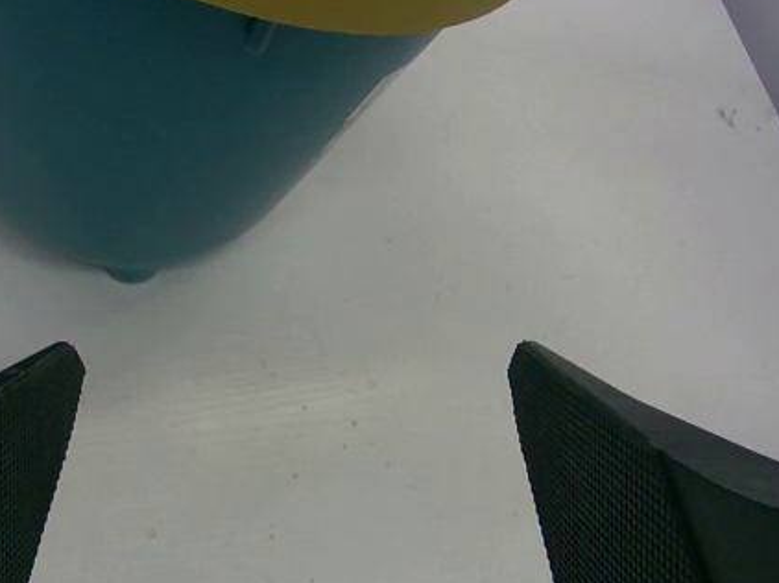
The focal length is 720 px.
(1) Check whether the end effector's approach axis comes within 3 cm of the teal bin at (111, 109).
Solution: No.
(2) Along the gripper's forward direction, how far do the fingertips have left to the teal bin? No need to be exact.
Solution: ~12 cm.
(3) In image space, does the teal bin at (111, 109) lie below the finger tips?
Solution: No.
